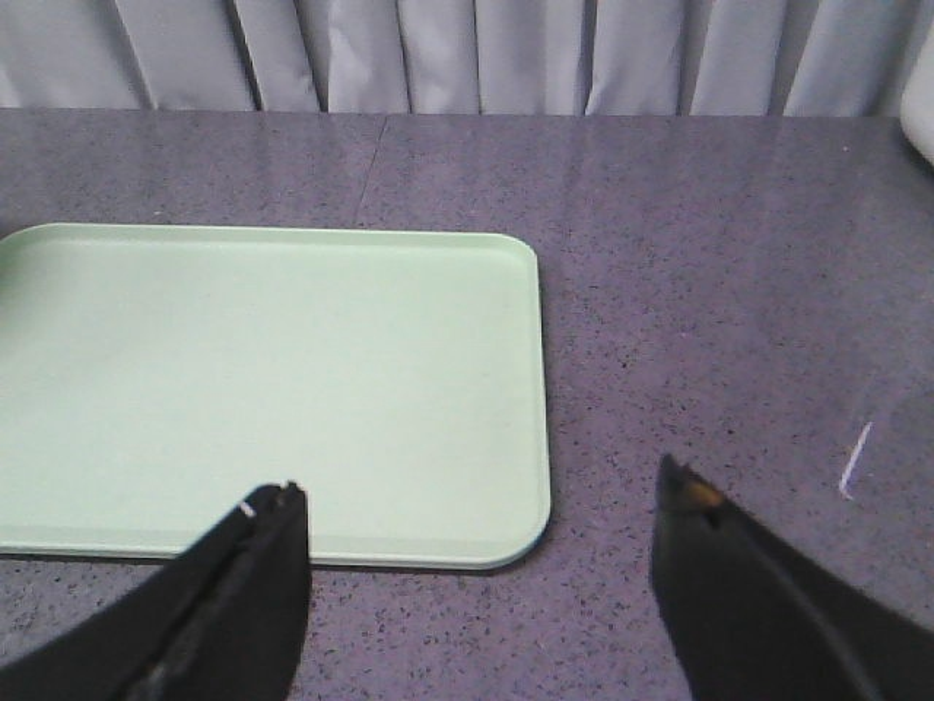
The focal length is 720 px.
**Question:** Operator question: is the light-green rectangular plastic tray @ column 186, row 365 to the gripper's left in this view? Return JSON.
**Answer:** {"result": true}

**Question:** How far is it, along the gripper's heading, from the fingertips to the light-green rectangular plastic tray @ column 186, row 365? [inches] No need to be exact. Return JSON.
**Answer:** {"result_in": 11}

